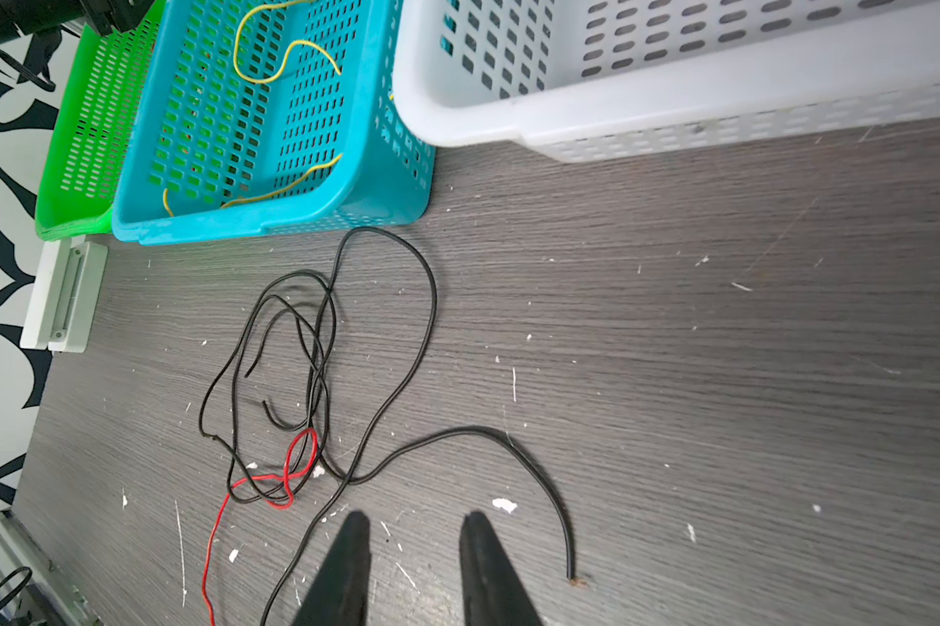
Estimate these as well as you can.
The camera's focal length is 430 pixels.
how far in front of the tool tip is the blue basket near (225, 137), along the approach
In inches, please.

13

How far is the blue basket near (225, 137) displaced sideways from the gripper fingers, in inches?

left by 7

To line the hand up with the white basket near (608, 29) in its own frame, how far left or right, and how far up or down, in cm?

right by 10; up by 10

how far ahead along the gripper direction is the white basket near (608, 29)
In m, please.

0.21

